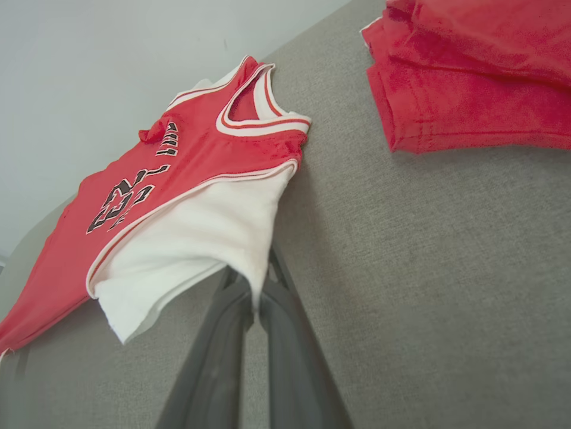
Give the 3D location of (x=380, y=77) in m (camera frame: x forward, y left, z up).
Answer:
(0.165, -0.052, 0.076)

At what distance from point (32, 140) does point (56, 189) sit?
0.155m

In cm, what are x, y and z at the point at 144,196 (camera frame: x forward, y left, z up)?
(28.1, 14.0, 1.8)

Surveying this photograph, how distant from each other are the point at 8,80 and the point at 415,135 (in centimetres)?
70.8

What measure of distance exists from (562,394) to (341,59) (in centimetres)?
26.4

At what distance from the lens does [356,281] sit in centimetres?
16.3

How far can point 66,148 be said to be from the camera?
61.6 centimetres

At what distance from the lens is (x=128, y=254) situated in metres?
0.159

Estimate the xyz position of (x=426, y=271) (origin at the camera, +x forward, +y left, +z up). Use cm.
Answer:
(15.0, -7.0, -2.8)

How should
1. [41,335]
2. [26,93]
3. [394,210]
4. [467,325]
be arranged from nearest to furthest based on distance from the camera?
[467,325], [394,210], [41,335], [26,93]

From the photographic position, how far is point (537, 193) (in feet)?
0.464

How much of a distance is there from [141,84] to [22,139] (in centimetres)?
31.8

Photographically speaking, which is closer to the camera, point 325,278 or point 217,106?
point 325,278

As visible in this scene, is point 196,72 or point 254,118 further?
point 196,72

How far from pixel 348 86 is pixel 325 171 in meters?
0.084

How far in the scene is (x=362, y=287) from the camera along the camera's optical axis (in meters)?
0.161

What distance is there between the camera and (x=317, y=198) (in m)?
0.197

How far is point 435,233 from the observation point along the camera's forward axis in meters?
0.155

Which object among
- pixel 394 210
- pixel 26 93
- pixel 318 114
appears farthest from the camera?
pixel 26 93

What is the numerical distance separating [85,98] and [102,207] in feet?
1.112

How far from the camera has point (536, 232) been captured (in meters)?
0.136

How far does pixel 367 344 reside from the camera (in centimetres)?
14.9

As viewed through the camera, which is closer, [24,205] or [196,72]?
[196,72]
